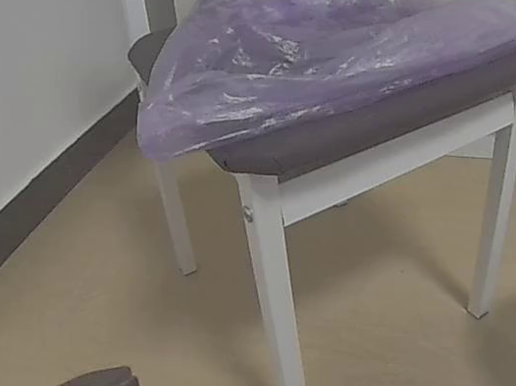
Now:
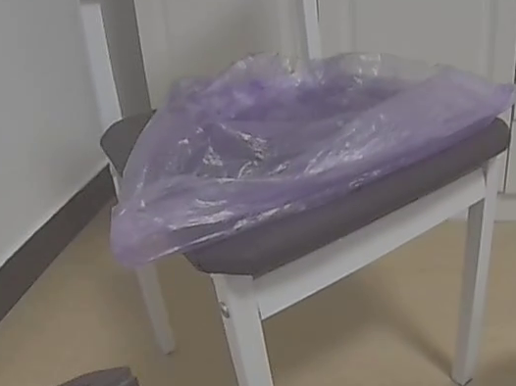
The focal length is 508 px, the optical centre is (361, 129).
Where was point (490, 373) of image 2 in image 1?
[507, 307]
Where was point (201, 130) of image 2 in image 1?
[232, 31]
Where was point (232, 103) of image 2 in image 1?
[261, 15]
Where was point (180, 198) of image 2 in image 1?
[208, 93]
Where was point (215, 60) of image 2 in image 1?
out of view
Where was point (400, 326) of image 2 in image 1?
[419, 256]
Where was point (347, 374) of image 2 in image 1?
[364, 300]
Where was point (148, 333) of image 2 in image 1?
[169, 254]
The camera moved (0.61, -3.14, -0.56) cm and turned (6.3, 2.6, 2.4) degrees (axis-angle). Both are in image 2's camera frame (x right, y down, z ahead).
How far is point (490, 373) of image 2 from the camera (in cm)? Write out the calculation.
Same point in image 1: (507, 307)
Lens distortion: too large to triangulate
Estimated depth ≈ 74.9 cm
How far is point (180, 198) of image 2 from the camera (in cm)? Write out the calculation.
Same point in image 1: (208, 93)
Lens distortion: too large to triangulate
Estimated depth ≈ 34.5 cm
